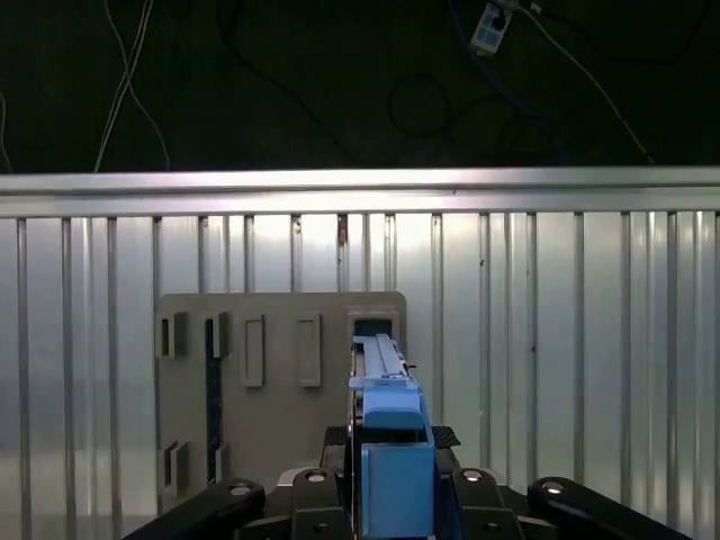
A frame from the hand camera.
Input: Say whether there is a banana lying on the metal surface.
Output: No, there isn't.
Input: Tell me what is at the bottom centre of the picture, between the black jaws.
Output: It is a light blue plastic-looking part held by the gripper.
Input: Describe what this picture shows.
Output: A black gripper holds a blue part over a grey plate with raised slots on a ribbed metal surface, with loose cables on the dark floor beyond.
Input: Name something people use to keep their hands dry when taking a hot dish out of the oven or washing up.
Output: Rubber gloves
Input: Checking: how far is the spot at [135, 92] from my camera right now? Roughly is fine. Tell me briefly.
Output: Roughly 1.25 metres from the viewpoint.
